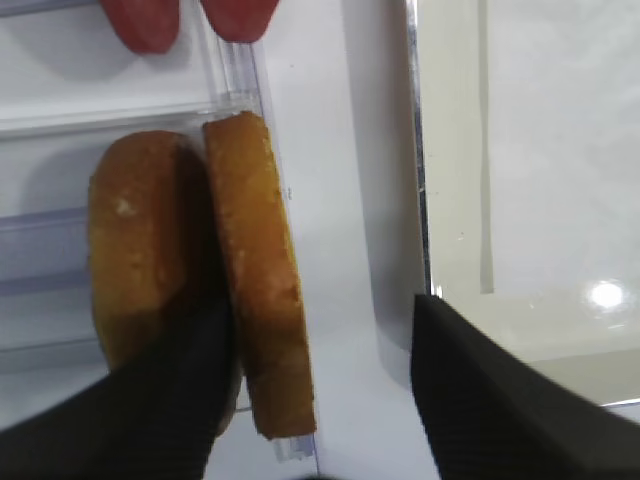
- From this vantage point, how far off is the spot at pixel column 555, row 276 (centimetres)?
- 22.5 centimetres
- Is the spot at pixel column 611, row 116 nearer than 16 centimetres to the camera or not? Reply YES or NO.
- NO
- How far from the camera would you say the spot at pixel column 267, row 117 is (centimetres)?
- 20.0 centimetres
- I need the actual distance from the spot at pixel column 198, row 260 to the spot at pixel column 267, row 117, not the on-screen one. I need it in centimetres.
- 8.5 centimetres
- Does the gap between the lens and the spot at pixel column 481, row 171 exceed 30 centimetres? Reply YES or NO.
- NO
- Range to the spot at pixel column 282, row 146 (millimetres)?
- 204 millimetres
